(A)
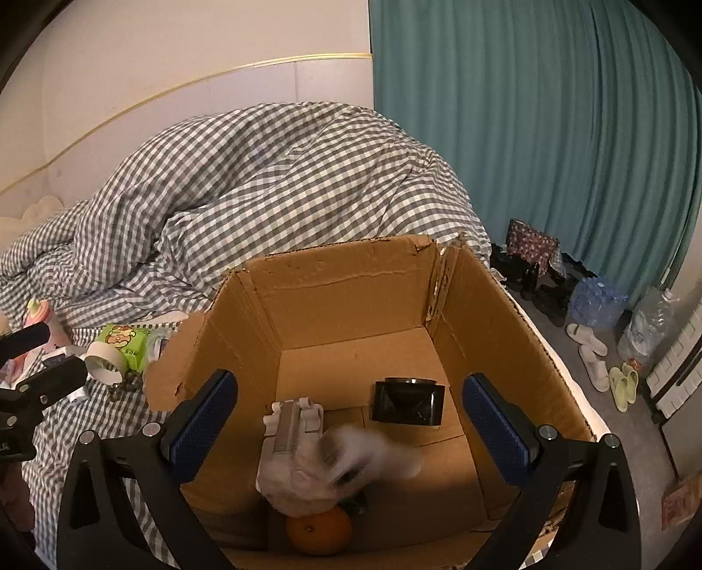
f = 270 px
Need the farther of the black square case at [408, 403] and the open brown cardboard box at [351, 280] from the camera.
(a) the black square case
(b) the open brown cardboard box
(b) the open brown cardboard box
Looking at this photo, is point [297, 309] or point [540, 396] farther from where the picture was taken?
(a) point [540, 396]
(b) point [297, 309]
(b) point [297, 309]
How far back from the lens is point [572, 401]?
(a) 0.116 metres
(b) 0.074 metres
(a) 0.116 metres
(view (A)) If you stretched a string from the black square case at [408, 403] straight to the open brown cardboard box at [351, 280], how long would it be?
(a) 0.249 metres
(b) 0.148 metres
(b) 0.148 metres
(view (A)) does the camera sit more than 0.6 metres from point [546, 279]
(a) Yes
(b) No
(a) Yes
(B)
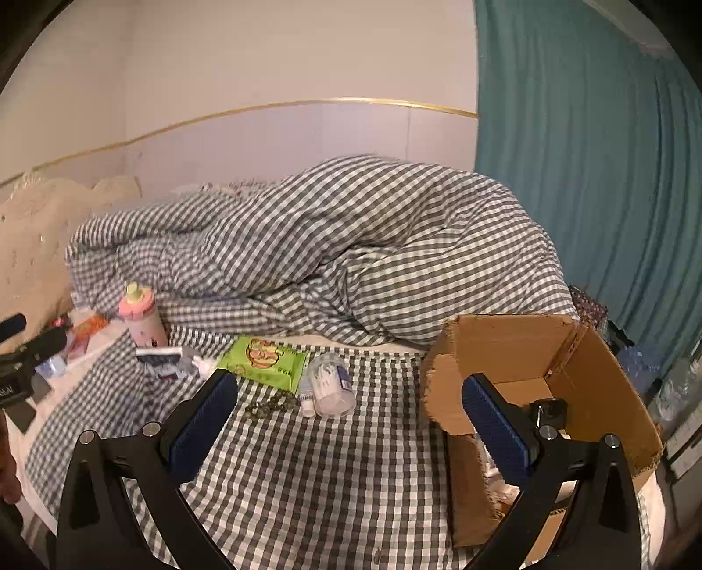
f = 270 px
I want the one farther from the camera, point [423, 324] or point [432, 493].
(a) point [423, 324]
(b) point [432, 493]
(a) point [423, 324]
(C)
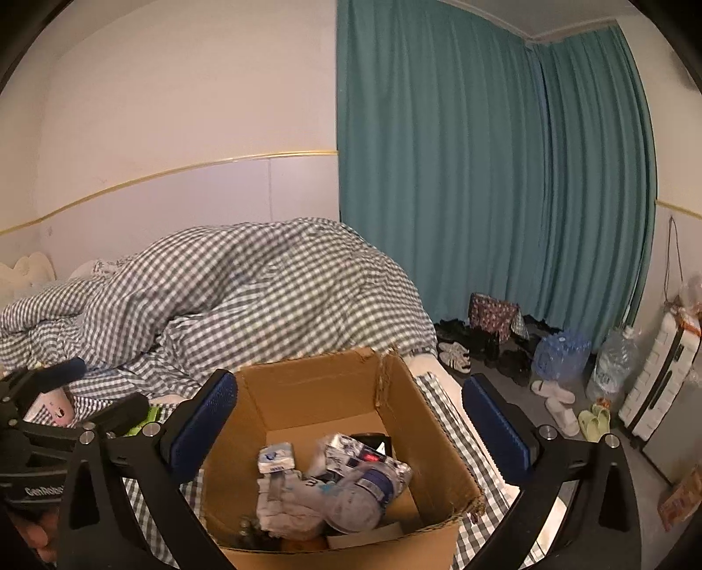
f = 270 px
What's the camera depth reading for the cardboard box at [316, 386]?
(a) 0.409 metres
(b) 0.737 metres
(a) 0.409 metres
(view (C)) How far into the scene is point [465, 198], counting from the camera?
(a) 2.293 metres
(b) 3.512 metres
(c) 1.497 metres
(c) 1.497 metres
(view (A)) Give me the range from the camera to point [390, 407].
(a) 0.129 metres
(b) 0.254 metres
(b) 0.254 metres
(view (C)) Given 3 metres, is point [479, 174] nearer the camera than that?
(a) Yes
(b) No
(a) Yes
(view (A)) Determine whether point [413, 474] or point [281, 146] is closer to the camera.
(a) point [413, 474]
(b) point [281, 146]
(a) point [413, 474]
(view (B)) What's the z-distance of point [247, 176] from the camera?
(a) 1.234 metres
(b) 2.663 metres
(a) 1.234 metres
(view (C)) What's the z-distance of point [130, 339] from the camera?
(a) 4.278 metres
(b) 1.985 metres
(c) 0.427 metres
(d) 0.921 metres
(c) 0.427 metres
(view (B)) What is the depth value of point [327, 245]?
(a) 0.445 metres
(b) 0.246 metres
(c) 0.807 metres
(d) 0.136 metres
(a) 0.445 metres
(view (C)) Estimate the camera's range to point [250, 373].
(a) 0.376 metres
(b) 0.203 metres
(a) 0.376 metres
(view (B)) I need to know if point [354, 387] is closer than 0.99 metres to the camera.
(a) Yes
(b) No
(a) Yes
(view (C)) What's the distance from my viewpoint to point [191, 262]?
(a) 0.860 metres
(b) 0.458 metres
(b) 0.458 metres
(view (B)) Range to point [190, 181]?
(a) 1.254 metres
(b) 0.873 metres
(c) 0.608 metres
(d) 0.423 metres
(a) 1.254 metres
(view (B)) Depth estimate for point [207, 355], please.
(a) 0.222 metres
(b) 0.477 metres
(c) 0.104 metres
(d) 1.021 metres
(b) 0.477 metres
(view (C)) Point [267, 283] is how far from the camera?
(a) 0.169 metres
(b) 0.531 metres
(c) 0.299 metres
(b) 0.531 metres
